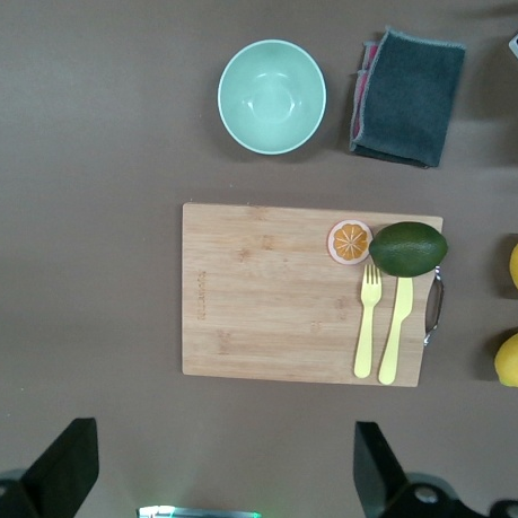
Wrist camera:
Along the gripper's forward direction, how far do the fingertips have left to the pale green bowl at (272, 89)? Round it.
around 38 centimeters

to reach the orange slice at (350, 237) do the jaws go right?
yes

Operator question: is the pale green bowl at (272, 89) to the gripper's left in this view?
no

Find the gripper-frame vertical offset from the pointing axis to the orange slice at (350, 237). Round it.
up: 6 centimeters

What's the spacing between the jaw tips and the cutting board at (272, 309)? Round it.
around 42 centimeters

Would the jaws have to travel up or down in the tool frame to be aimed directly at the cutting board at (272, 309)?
down

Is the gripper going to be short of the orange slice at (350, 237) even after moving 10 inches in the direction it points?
yes

